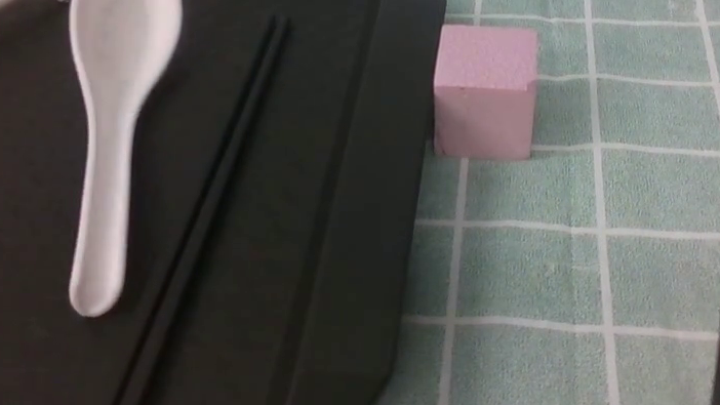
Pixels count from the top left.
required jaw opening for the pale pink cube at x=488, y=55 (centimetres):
3.3
